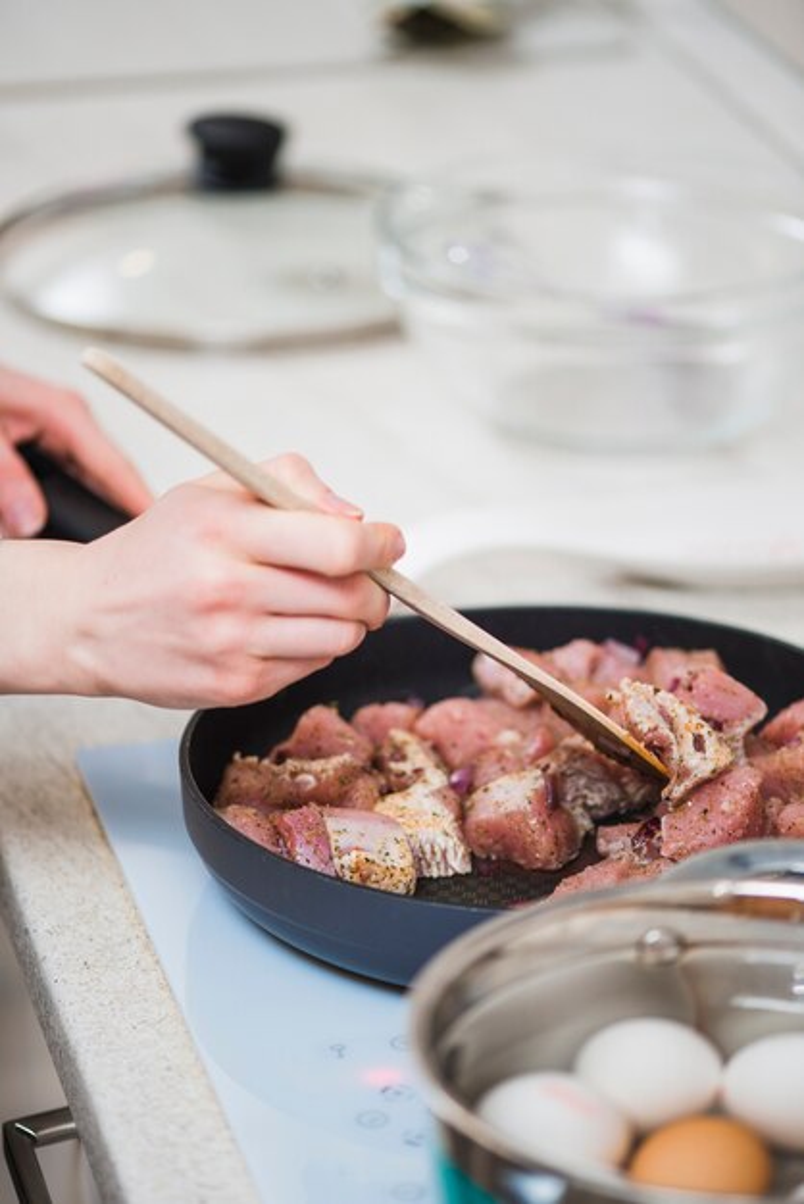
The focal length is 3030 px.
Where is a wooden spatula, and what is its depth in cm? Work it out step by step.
Location: (389, 579)
Endpoints: (83, 354), (666, 776)
Apparent size = √((666 - 83)² + (776 - 354)²) = 720 px
Actual size ≈ 31.1 cm
Depth = focal length × actual size / apparent size = 3030 × 31.1 / 720 = 130.9 cm
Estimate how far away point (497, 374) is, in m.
1.868
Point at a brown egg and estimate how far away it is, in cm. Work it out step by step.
Location: (704, 1156)
Endpoints: (635, 1154), (770, 1160)
Apparent size = √((770 - 635)² + (1160 - 1154)²) = 135 px
Actual size ≈ 4.6 cm
Depth = focal length × actual size / apparent size = 3030 × 4.6 / 135 = 103.2 cm
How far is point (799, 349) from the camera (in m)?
1.857
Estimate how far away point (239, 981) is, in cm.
132.1
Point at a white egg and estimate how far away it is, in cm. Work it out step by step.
Location: (556, 1120)
Endpoints: (485, 1095), (629, 1145)
Apparent size = √((629 - 485)² + (1145 - 1095)²) = 152 px
Actual size ≈ 5.2 cm
Depth = focal length × actual size / apparent size = 3030 × 5.2 / 152 = 103.7 cm
